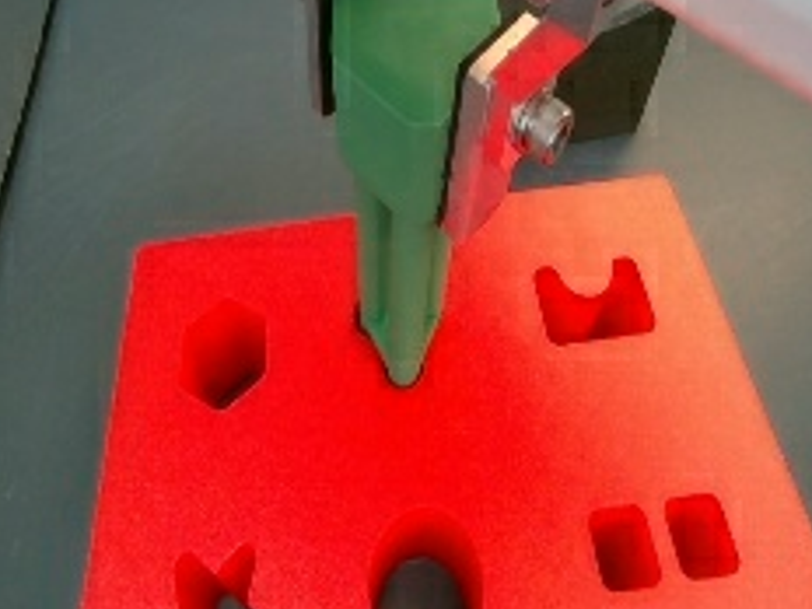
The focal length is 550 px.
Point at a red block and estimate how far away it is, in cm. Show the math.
Location: (596, 463)
Edge pixels: (110, 437), (771, 437)
Size in the image = 771 - 110 = 661 px
Physical size ~ 22.8 cm
Depth = focal length * physical size / size in the image = 550 * 22.8 / 661 = 19.0 cm
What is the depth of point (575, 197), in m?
0.232
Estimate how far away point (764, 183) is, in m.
0.292
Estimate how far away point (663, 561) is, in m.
0.168
